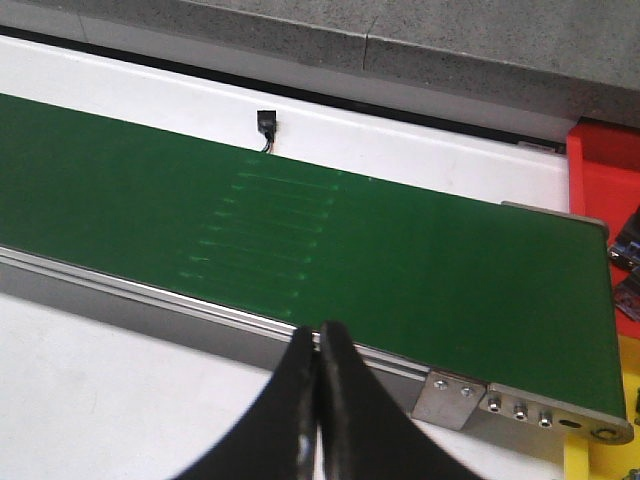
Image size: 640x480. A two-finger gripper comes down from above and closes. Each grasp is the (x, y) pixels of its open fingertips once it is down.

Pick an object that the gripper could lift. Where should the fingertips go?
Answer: [[245, 131], [290, 125]]

